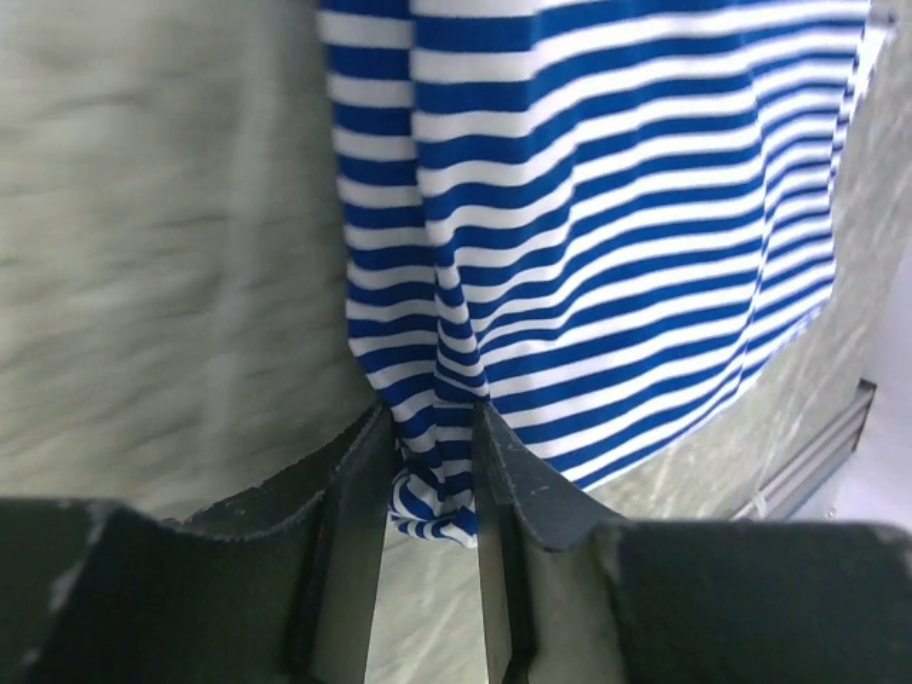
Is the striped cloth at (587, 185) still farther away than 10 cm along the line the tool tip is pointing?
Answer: No.
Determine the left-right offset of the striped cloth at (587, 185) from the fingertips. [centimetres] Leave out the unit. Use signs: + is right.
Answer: +4
